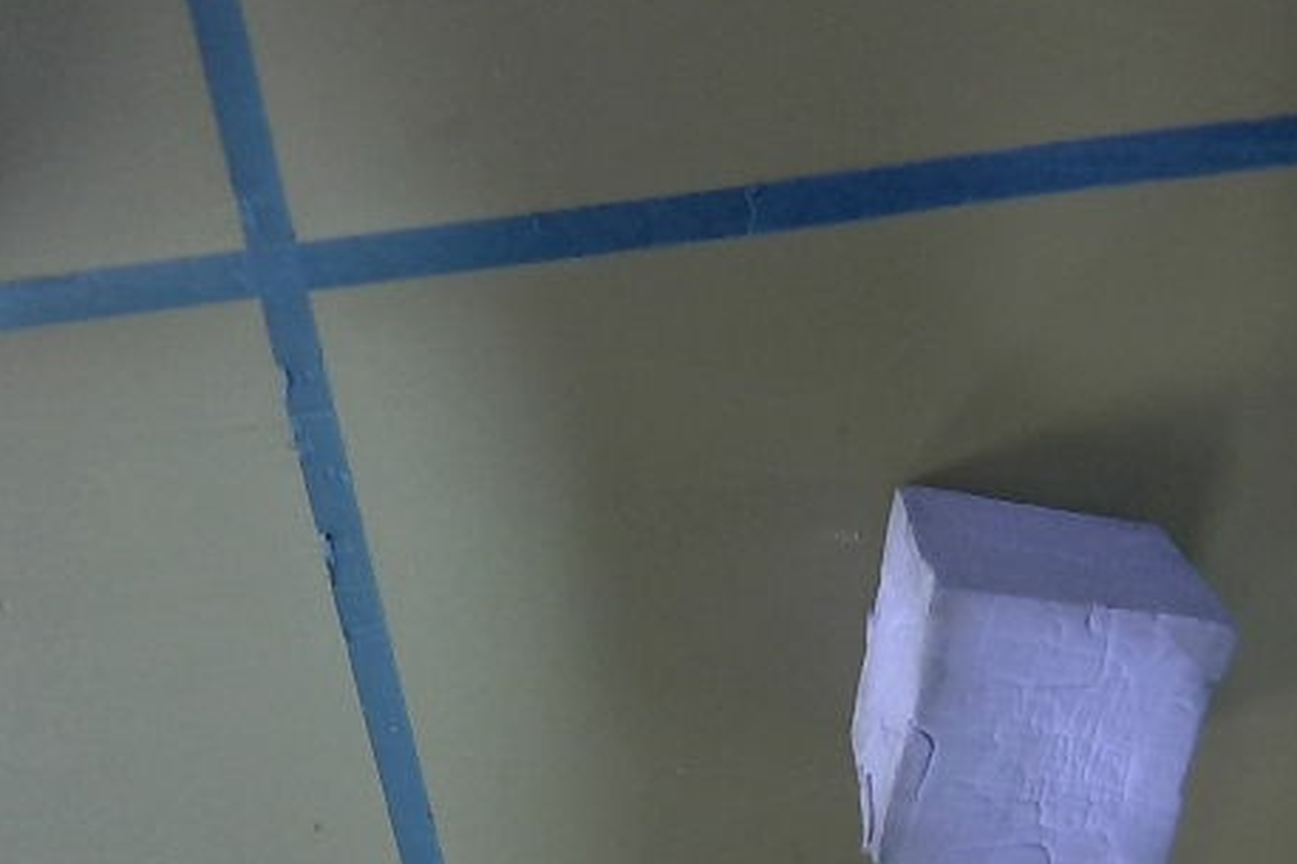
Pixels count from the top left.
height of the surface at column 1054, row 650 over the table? It's 6.0 cm up.
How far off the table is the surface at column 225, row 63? Its height is 0.0 cm.
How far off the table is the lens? The camera is at 28.0 cm.
